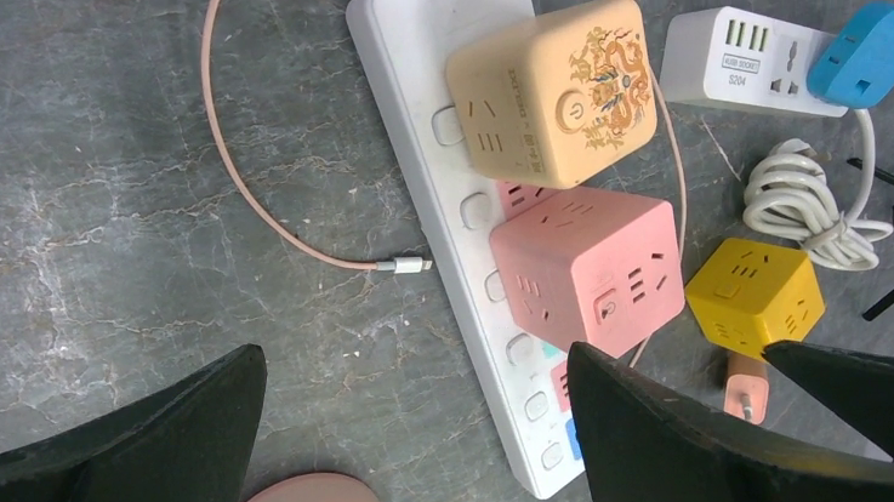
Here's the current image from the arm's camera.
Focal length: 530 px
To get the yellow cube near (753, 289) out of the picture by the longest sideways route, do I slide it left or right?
left
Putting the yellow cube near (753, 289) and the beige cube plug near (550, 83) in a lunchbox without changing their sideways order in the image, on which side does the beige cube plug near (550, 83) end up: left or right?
left
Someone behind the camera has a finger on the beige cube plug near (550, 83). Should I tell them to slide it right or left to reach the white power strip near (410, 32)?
left
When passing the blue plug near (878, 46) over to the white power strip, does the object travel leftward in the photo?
yes
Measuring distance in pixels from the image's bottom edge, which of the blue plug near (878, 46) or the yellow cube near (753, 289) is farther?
the blue plug
